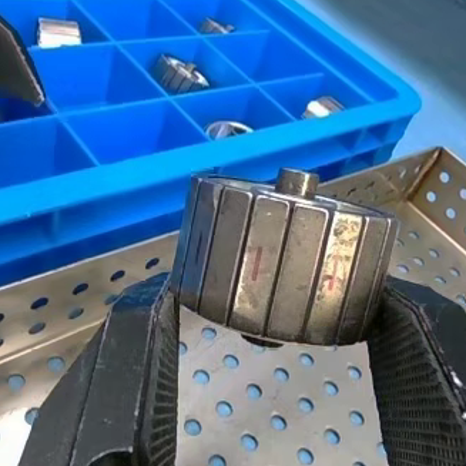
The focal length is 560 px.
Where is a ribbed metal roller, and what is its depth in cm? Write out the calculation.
Position in the image: (285, 264)
Opposite edges: (181, 229), (382, 280)
Apparent span = √((382 − 181)² + (280 − 229)²) = 207 px
Physical span ≈ 3.3 cm
Distance = focal length × physical span ÷ apparent span = 560 × 3.3 ÷ 207 = 8.9 cm
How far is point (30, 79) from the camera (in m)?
0.228
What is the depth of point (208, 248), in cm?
8.7
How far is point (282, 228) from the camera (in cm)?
8.2
